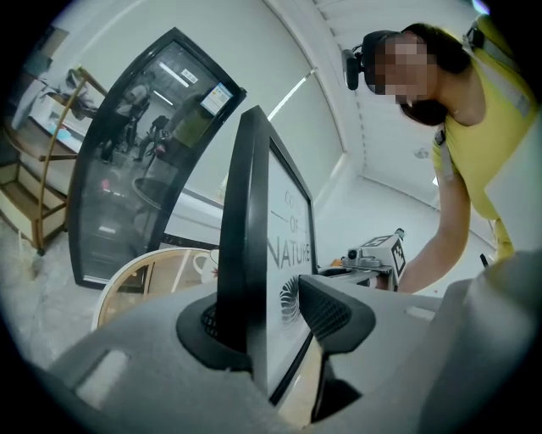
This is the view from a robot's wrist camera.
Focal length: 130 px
What's the depth to the spot at column 191, row 245?
[a] 1862 mm [b] 1009 mm [c] 3435 mm
[b]
Between the spot at column 206, row 150 and the spot at column 313, row 114, what's the distance?
[a] 536 mm [b] 884 mm [c] 2401 mm [d] 1457 mm
[d]
Determine the distance from the spot at column 198, row 112 to the spot at column 334, row 260.
[a] 2920 mm [b] 340 mm [c] 1425 mm [d] 696 mm
[a]
